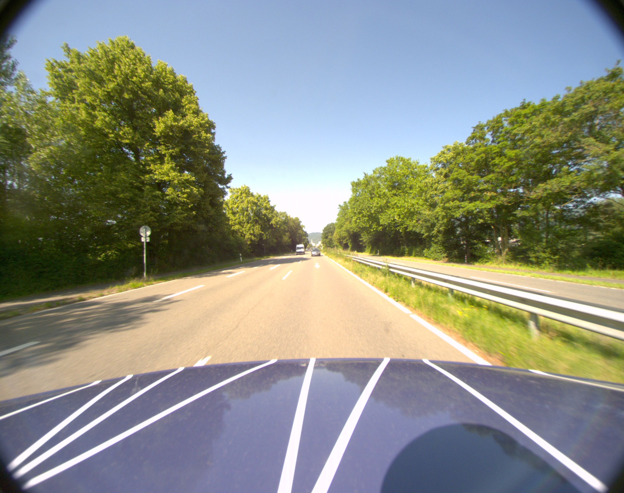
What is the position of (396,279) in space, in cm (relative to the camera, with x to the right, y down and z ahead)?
(344, 126, 905)

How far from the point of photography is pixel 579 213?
13832 mm

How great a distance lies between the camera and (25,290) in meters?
9.85

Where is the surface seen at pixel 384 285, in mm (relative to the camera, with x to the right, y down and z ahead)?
(2573, 1307, 7864)

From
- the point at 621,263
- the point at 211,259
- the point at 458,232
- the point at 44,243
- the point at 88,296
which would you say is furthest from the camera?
the point at 458,232

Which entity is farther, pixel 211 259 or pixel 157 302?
pixel 211 259

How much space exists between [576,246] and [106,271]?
29.7 metres

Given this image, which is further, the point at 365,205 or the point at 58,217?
the point at 365,205

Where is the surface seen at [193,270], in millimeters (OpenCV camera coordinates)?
(-11111, 1989, 20274)

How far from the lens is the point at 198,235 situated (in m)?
19.5

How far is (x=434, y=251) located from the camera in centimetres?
2911

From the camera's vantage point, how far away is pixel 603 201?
13.1 m

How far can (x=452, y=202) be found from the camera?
23788 mm

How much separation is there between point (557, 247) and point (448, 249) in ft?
44.0

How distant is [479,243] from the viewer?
26158 millimetres

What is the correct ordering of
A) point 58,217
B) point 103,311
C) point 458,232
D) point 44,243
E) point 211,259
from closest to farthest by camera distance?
point 103,311 → point 44,243 → point 58,217 → point 211,259 → point 458,232

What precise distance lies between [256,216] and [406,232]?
27440 mm

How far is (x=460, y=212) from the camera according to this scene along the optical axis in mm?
19847

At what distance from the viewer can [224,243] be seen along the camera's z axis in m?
30.7

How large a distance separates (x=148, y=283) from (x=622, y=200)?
1049 inches

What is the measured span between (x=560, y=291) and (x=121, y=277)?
23562 millimetres

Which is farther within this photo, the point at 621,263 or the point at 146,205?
the point at 621,263

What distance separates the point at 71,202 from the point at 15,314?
7346 millimetres
